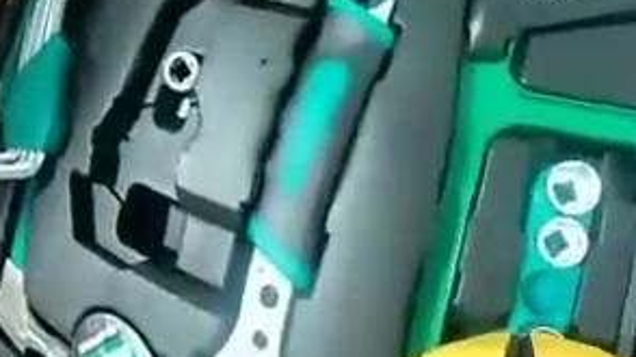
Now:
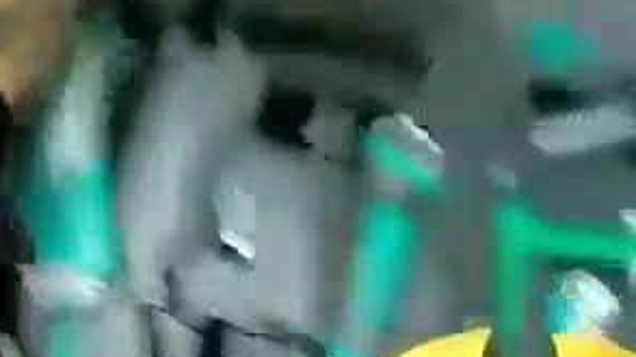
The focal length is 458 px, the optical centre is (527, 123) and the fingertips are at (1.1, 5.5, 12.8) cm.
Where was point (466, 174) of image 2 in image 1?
[441, 28]
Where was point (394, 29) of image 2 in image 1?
out of view
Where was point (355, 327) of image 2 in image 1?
[285, 197]
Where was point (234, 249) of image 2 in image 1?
[175, 113]
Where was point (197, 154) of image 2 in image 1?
[155, 18]
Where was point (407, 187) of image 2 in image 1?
[367, 36]
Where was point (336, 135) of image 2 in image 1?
out of view
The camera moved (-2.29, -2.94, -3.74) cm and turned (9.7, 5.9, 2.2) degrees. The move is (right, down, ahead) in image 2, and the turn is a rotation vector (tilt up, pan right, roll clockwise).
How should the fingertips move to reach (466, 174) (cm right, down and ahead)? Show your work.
Same point in image 1: (441, 28)
Lens distortion: small
Corrected for the turn = (441, 28) rotated by (-9.7, -5.9, -2.2) degrees = (391, 110)
Disparity in x = 391 - 466 = -75 px
Pixels from centre = 391 - 527 = -136 px
Depth = (focal length * move right - pixels from centre * move ahead) / disparity = (458 * (-2.29) - (-136) * (-3.74)) / (-75) = (-1048.82 - 508.64) / (-75) = -1557.46 / (-75) = 20.8 cm
Right of the camera = (x - centre x) * depth / focal length = (466 - 527) * 20.8 / 458 = -2.8 cm
Down from the camera = (y - centre y) * depth / focal length = (174 - 123) * 20.8 / 458 = 2.3 cm
From the fingertips = (right, down, depth) - fingertips = (-2.8, 2.3, 20.8) - (1.1, 5.5, 12.8) = (-3.9, -3.2, 8.0) cm
Between the fingers? no
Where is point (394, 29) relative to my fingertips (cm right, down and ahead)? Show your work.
Same point in image 1: out of view, so can't triangulate
Estimated depth: about 22.9 cm
Right of the camera: about -7.0 cm
Down from the camera: about -4.9 cm
From the fingertips = (right, down, depth) - fingertips = (-7.0, -4.9, 22.9) - (1.1, 5.5, 12.8) = (-8.1, -10.4, 10.1) cm
Between the fingers? no
